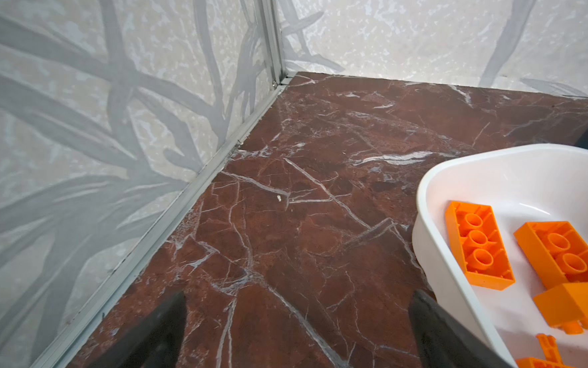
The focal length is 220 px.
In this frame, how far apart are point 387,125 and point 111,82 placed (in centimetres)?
34.6

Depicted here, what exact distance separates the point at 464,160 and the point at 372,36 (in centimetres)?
30.9

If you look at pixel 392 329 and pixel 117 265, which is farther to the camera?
pixel 117 265

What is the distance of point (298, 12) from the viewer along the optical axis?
41.5 centimetres

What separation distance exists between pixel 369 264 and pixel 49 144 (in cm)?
32.0

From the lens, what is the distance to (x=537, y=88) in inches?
13.50

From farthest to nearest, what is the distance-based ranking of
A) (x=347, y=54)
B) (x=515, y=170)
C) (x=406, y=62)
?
(x=347, y=54) > (x=406, y=62) > (x=515, y=170)

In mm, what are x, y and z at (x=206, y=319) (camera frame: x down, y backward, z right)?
(109, -198, -76)

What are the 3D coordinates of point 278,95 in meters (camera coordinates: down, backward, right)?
(-0.153, -0.412, -0.028)

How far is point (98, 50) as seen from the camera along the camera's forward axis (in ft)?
0.756

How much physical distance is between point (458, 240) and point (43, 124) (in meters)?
0.380

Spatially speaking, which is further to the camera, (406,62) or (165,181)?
(406,62)

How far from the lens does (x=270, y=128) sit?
354 mm

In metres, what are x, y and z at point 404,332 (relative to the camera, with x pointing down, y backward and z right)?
(0.106, -0.173, 0.085)

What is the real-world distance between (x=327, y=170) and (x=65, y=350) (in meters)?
0.325

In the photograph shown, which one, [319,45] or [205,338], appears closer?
[205,338]

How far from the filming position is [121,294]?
0.221 m

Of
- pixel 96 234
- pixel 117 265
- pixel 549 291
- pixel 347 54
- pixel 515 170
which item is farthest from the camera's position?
pixel 347 54

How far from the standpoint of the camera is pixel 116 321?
0.206 m

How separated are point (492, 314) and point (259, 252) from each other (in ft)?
0.643

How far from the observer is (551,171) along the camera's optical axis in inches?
7.35

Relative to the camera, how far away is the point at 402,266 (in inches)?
7.96

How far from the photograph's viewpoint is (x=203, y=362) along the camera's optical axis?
0.590 feet
